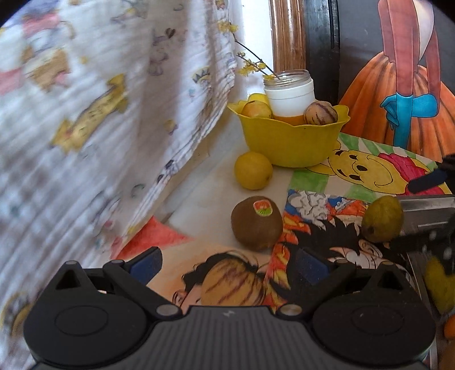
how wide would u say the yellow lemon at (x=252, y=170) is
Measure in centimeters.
5.7 cm
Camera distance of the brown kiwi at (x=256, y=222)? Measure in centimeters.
20.8 cm
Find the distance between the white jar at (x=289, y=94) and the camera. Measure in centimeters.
27.7 cm
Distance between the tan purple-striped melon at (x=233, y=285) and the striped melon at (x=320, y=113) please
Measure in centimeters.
24.7 cm
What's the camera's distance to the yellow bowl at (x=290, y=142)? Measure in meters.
0.294 m
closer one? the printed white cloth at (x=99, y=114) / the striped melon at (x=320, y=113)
the printed white cloth
